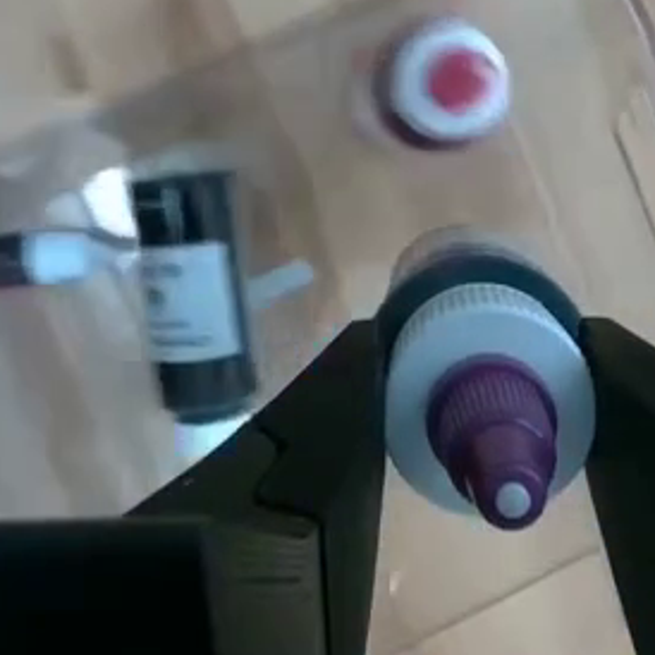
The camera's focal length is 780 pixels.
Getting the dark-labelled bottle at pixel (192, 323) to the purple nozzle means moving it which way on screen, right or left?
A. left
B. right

B

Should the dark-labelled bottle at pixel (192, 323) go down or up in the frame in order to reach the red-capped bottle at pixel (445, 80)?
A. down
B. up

B

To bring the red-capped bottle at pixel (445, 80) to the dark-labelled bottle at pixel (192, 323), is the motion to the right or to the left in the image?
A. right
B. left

B

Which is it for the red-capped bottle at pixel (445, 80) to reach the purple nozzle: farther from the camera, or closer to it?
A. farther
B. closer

B

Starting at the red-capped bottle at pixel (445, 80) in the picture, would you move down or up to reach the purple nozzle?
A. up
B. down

B

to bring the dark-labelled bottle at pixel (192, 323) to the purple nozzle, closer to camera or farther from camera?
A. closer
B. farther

A

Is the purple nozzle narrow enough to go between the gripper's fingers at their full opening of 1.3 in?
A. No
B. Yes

B

